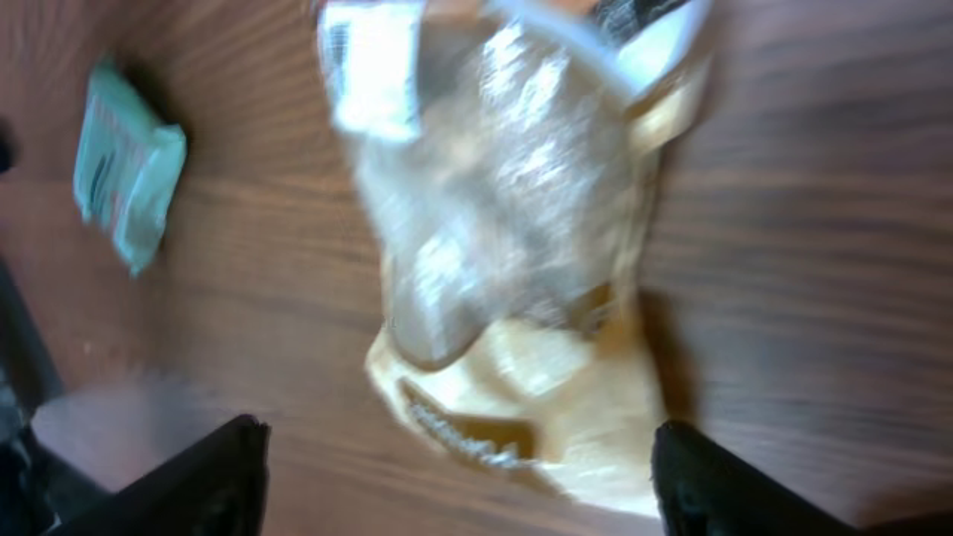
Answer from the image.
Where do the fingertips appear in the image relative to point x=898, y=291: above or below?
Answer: below
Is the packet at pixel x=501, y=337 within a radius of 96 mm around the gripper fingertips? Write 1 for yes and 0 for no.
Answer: 1
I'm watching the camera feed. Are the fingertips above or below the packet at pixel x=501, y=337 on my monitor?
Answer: below
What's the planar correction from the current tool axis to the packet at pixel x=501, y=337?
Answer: right by 10 mm, down by 21 mm
